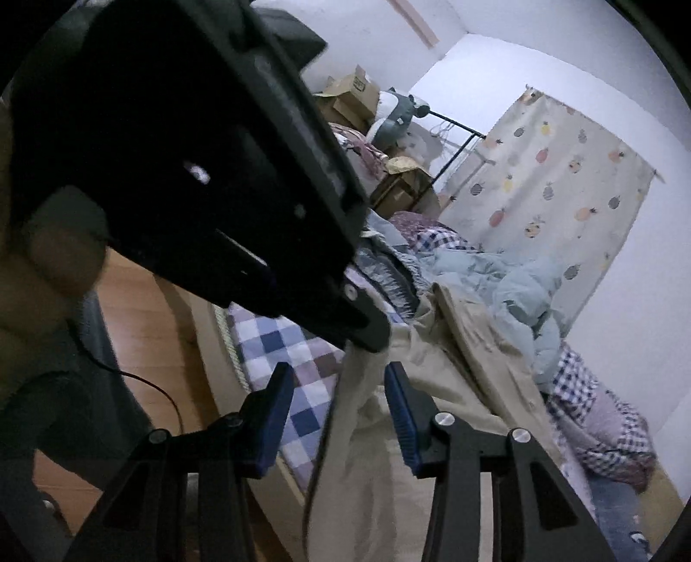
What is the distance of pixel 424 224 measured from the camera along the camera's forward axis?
1.174 meters

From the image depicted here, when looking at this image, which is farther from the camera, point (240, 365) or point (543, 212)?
point (543, 212)

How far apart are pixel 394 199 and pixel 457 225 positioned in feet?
1.479

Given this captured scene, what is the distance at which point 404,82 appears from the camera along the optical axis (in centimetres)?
177.4

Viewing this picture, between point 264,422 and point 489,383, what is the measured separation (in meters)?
0.399

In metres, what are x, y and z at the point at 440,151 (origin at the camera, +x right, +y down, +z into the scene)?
(0.723, -1.079, 1.621)

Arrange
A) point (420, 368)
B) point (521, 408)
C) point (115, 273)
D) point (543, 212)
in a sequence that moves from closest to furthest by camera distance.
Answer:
point (420, 368)
point (521, 408)
point (115, 273)
point (543, 212)

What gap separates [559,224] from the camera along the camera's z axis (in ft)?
3.679

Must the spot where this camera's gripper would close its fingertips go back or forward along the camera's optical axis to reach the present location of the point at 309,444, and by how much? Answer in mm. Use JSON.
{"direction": "forward", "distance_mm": 94}

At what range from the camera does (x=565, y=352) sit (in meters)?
0.775

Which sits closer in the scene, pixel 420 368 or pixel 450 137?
pixel 420 368

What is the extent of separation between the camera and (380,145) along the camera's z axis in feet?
4.704

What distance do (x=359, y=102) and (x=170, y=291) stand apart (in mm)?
1504

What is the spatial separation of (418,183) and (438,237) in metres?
0.679

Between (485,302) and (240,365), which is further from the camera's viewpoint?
(485,302)

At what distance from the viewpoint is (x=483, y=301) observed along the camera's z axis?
31.76 inches

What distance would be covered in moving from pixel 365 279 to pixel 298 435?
0.281 metres

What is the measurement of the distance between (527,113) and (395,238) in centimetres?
183.8

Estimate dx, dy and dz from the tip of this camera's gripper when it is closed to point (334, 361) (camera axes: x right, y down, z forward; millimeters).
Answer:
(-8, 32, 159)

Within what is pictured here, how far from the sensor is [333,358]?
0.291m

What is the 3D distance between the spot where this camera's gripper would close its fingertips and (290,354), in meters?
0.165

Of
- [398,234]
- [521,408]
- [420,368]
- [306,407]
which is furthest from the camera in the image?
[398,234]

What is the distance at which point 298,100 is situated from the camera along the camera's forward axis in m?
0.041

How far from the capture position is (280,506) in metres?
0.207

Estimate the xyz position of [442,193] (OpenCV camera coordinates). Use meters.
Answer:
(0.700, -0.727, 1.629)

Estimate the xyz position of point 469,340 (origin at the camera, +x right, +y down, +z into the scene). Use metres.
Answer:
(0.227, 0.073, 0.427)

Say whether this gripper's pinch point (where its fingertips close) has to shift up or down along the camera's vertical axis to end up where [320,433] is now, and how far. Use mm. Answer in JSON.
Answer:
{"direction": "down", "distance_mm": 92}
